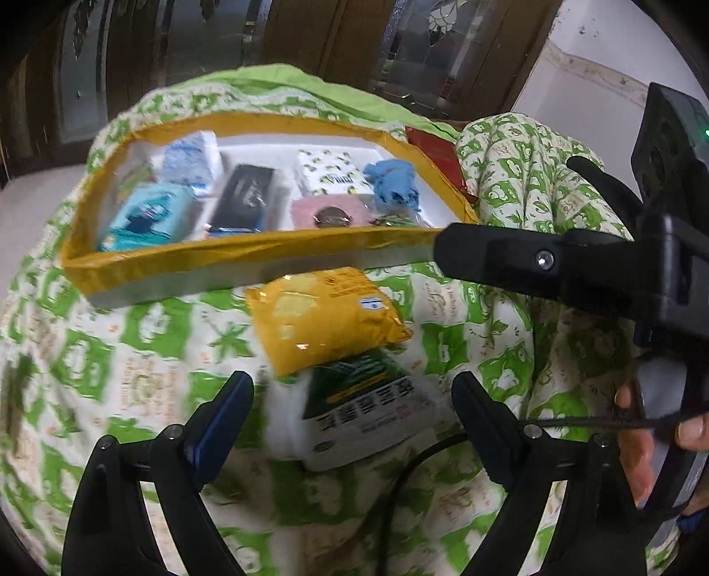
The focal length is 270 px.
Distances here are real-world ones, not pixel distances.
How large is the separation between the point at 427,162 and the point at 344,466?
0.869 ft

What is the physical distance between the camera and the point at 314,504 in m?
0.10

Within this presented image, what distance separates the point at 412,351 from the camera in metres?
0.17

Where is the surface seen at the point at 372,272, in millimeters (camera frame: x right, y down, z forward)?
(14, -18, 191)

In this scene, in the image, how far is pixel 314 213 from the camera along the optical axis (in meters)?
0.17

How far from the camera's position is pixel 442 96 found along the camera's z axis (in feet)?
2.66

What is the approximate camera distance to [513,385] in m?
0.15

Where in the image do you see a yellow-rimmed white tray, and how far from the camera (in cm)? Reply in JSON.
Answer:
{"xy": [248, 262], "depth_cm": 13.3}

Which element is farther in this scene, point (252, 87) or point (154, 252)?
point (252, 87)

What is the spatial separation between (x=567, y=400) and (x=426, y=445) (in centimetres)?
9.2

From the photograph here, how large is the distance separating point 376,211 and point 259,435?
0.621 ft

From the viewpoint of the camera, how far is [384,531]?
0.10 m

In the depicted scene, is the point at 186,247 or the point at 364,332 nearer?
the point at 186,247

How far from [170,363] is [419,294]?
164 millimetres

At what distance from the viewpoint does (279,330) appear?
122mm

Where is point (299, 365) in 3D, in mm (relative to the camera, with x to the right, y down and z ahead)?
(-24, 30, 119)

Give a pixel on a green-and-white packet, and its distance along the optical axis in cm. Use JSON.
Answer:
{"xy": [372, 412], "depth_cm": 12.3}

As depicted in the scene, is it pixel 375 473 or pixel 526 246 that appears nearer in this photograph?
pixel 526 246

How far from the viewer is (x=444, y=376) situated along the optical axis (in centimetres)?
16.1

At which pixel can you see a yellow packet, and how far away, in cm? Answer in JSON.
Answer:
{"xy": [323, 319], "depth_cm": 12.6}
